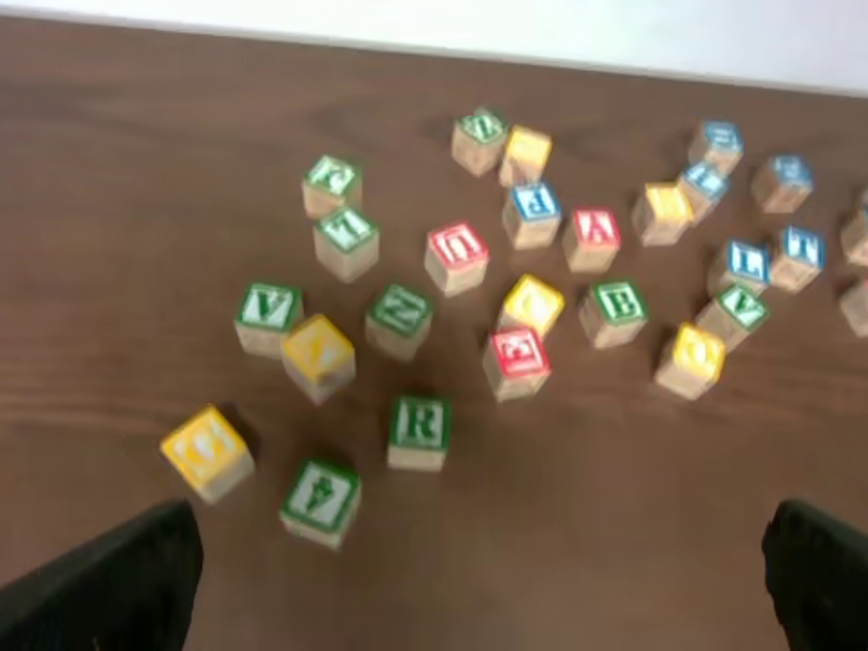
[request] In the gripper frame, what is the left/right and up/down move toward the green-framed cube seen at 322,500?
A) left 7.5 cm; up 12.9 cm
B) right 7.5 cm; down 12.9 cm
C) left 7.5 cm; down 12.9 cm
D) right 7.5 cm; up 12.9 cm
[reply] C
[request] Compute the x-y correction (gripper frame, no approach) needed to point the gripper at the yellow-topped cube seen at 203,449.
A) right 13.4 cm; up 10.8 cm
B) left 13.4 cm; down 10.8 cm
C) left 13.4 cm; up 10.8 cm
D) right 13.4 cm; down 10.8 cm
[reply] B
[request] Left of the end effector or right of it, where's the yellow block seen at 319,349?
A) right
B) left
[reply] B
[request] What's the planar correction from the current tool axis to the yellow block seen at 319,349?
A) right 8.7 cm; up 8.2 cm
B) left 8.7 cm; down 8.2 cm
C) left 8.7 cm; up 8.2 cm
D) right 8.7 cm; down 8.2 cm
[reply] B
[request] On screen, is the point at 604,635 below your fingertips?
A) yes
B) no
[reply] A
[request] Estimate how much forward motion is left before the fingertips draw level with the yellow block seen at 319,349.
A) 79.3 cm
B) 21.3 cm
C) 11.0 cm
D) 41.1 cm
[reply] B
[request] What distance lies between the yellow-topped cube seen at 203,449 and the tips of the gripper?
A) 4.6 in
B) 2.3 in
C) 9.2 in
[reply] C
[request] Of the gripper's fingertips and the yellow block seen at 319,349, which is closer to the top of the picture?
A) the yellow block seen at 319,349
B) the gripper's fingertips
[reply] A
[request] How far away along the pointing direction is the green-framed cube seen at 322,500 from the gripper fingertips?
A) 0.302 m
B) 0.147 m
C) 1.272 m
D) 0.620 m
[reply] B
